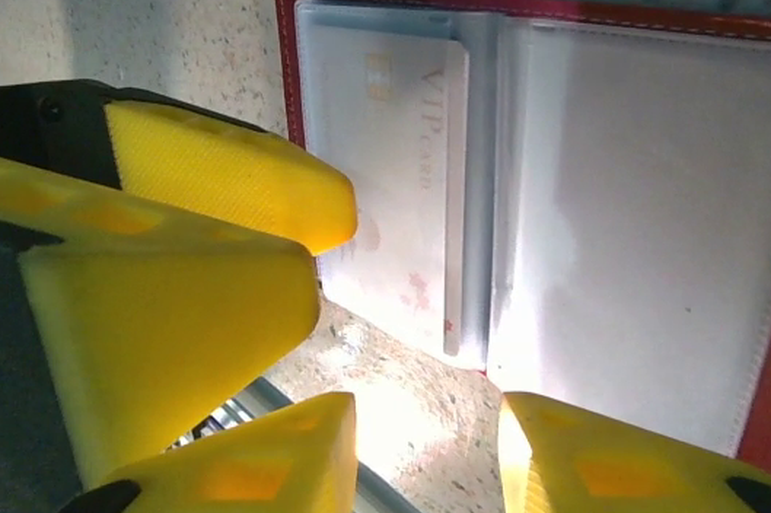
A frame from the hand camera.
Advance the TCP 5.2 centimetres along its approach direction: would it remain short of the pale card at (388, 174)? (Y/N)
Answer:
Y.
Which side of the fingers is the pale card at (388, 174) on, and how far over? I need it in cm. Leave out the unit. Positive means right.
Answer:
-1.0
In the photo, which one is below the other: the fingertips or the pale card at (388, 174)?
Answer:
The fingertips.
